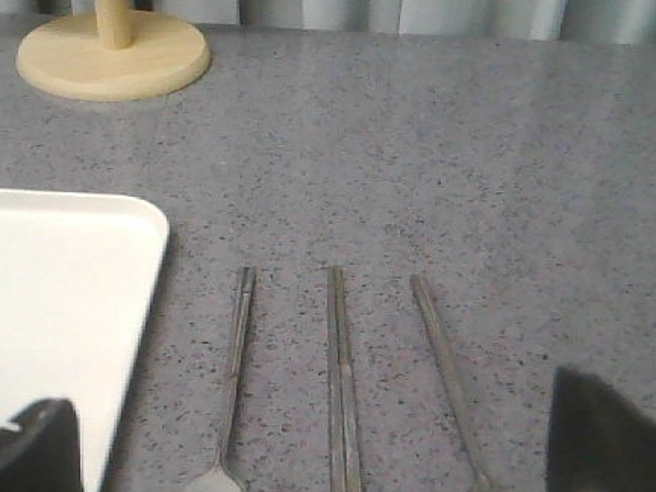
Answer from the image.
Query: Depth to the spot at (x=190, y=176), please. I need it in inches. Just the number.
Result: 18.7
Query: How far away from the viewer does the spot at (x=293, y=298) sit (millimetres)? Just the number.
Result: 392
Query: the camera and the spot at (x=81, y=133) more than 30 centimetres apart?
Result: Yes
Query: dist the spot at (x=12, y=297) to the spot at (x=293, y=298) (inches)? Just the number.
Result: 5.6
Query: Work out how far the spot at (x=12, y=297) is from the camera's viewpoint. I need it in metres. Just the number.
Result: 0.377
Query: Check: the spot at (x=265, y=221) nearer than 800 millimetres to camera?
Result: Yes
